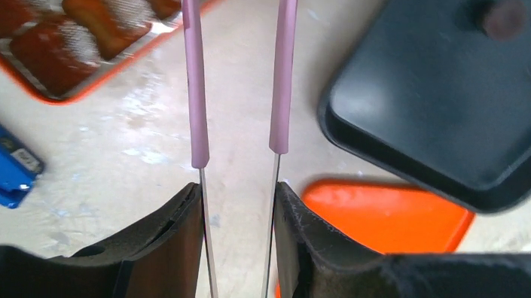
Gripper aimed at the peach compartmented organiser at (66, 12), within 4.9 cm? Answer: No
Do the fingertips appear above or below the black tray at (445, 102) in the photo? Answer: Below
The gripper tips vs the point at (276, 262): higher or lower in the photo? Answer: Higher
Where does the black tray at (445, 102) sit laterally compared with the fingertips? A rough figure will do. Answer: Right by 17 cm
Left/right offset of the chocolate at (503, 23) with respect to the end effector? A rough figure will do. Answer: Right by 20 cm
